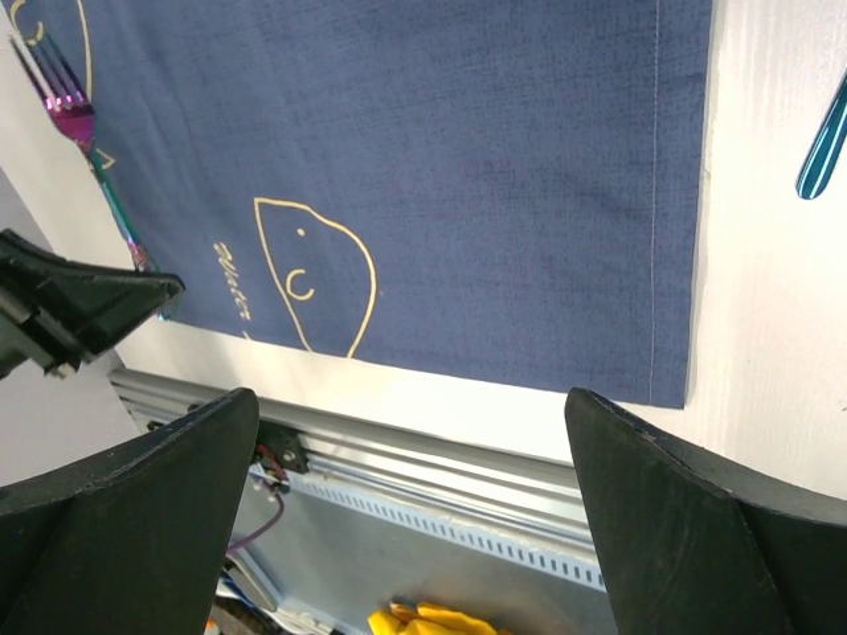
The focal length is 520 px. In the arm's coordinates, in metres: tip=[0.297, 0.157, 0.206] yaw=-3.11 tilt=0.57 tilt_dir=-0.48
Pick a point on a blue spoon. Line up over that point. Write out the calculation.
Blue spoon: at (818, 166)
Where the gripper would land: (582, 190)
Gap right in the picture ≈ 0.100 m
Gap up in the picture ≈ 0.030 m
Picture right, in the arm's axes = (cos(yaw), sin(yaw)) = (cos(-3.11), sin(-3.11)) = (-1.000, -0.032)
Picture up, in the arm's axes = (-sin(yaw), cos(yaw)) = (0.032, -1.000)
Move = gap right × picture right + gap up × picture up = 0.100 × (-1.000, -0.032) + 0.030 × (0.032, -1.000) = (-0.099, -0.033) m
Goal = tip + move = (0.297, 0.157) + (-0.099, -0.033) = (0.198, 0.124) m
Distance to move = √((-0.099)² + (-0.033)²) = 0.104 m
Lined up before the move (within 0.02 m)? 0.104 ≥ 0.02, so no
